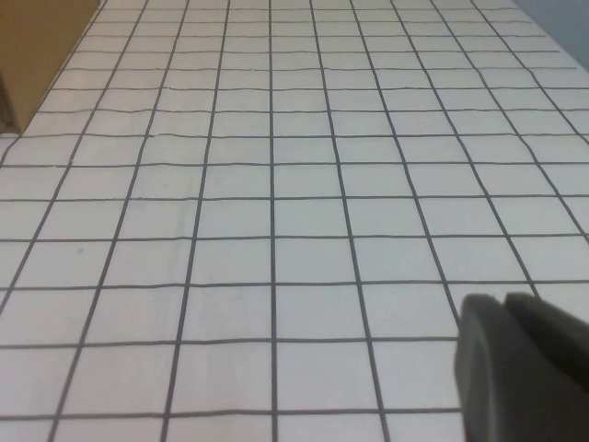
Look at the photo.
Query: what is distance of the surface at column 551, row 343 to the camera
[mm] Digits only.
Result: 92
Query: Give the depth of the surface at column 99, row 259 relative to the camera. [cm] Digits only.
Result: 32.5
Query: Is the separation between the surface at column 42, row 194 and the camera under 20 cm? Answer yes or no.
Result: No
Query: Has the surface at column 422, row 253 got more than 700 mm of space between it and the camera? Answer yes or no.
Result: No
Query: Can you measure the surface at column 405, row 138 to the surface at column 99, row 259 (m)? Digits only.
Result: 0.241
